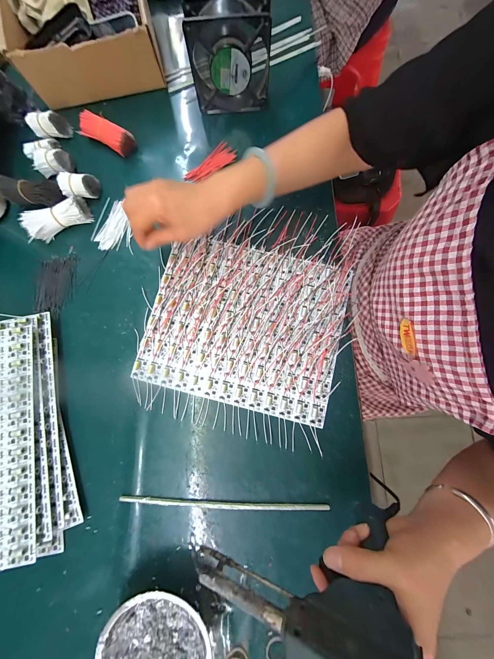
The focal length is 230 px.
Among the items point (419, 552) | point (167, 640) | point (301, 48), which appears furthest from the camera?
point (301, 48)

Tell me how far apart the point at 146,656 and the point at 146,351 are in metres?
0.38

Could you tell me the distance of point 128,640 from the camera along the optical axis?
0.28m

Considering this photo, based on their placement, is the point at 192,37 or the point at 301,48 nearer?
the point at 192,37

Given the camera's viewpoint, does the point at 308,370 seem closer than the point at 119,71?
Yes

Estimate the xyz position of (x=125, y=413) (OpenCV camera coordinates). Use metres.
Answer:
(-0.179, 0.122, 0.344)

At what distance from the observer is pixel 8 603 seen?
311 mm

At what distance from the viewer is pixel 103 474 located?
329 millimetres

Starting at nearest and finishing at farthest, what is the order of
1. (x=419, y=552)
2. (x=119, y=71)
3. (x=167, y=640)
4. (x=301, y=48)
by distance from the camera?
(x=419, y=552)
(x=167, y=640)
(x=119, y=71)
(x=301, y=48)

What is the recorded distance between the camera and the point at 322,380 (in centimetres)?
34.7

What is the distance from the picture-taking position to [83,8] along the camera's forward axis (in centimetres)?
38.0

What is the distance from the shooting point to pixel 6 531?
0.28 meters

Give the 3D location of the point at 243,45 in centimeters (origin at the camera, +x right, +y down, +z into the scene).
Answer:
(-0.5, -40.5, 33.5)

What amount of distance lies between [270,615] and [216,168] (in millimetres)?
558

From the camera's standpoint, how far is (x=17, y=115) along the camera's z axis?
40.2 cm

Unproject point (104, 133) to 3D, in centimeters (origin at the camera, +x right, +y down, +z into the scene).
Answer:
(-23.8, -32.6, 39.1)

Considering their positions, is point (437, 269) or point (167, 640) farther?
point (167, 640)

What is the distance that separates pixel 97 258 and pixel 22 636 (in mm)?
511

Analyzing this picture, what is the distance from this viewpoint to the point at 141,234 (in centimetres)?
31.0

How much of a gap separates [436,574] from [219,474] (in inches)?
9.38

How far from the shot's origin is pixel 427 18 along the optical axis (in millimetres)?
1456

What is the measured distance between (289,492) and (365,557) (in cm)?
13.3

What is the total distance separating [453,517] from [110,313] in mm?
495
